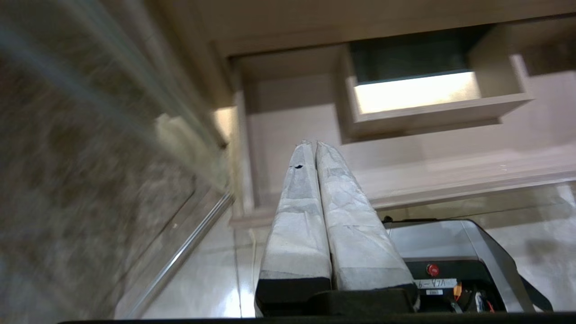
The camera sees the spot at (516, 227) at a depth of 858 millimeters.
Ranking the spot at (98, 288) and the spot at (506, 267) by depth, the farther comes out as the spot at (98, 288).
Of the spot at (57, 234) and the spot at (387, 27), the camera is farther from the spot at (57, 234).
